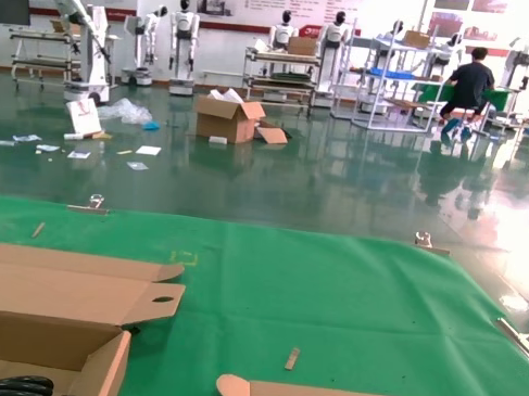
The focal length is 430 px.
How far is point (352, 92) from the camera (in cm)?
520.5
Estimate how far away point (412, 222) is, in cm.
285.5
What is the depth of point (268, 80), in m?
5.16
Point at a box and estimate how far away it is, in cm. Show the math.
Pixel: (227, 119)
Endpoints: (197, 117), (254, 124)
Size in pixels = sqrt((254 - 197)^2 + (124 - 117)^2) = 57 px
Physical size: about 55.0 cm
Depth = focal length * physical size / size in pixels = 430 * 55.0 / 57 = 414.9 cm
